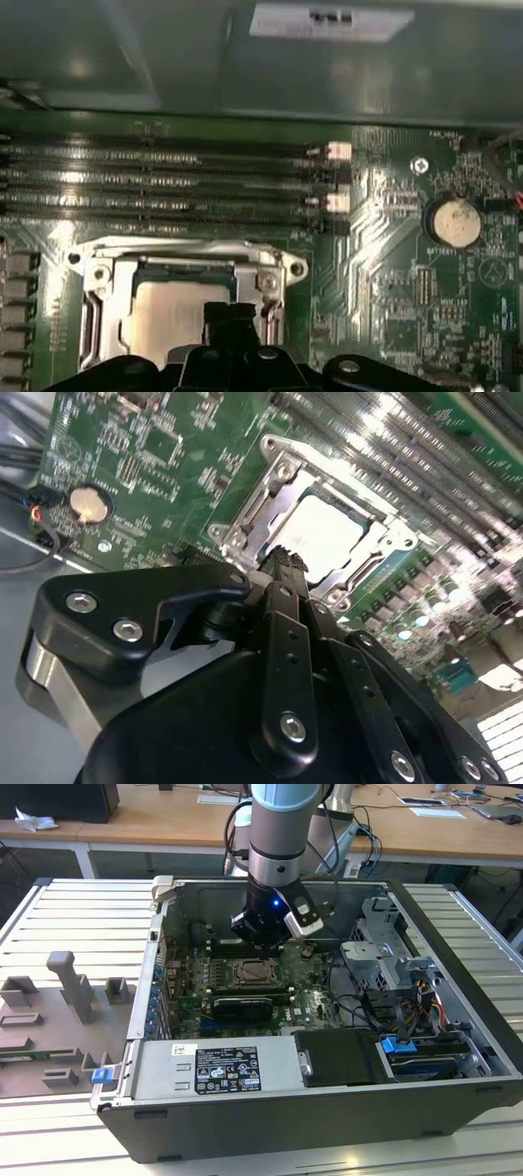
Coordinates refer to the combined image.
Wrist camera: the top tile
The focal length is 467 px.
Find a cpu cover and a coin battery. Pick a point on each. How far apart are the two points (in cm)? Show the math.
Cpu cover: at (190, 261), depth ~ 19.4 cm
Coin battery: at (455, 221), depth ~ 19.3 cm
Gap across the image ~ 11.2 cm
Depth gap = 19.4 - 19.3 = 0.1 cm
Total distance = sqrt(gap across the image**2 + depth gap**2) = sqrt(11.2**2 + 0.1**2) = 11.2 cm
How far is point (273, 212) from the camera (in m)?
0.197
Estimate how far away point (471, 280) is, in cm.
19.7
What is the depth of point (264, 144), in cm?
19.9
